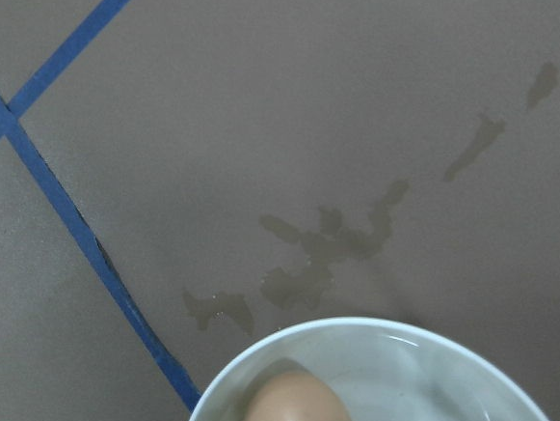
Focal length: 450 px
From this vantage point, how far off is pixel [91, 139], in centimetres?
Approximately 21 cm.

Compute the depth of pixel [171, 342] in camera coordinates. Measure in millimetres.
Approximately 199 mm.

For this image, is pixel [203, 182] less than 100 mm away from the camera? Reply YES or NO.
NO.

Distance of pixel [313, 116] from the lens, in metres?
Approximately 0.18 m.

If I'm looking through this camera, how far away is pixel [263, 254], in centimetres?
Approximately 19 cm.

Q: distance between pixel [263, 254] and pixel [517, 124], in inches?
Approximately 4 in.

